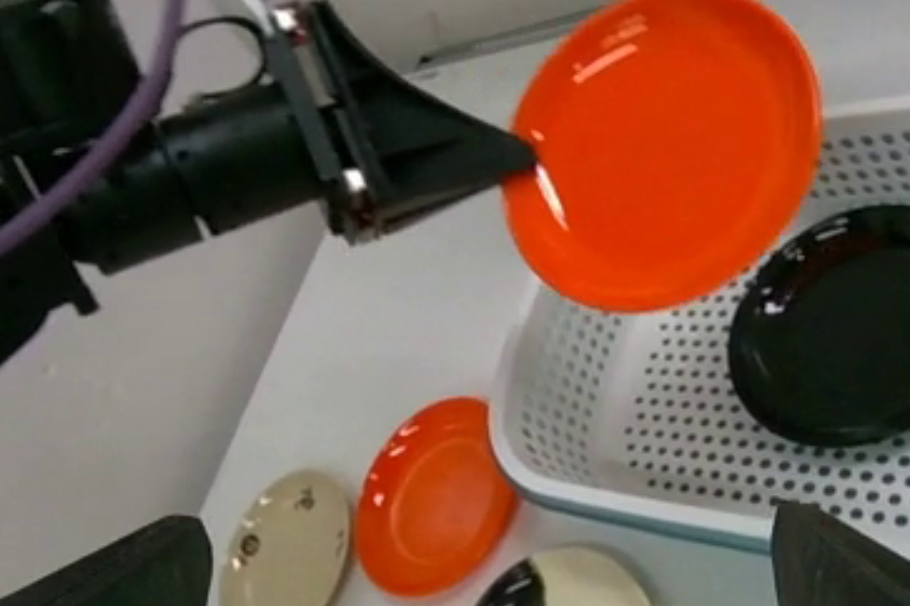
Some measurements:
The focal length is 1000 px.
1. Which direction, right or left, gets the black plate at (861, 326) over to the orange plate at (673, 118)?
left
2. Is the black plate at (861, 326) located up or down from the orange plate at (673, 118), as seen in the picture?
down
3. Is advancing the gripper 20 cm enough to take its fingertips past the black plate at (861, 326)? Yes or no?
no
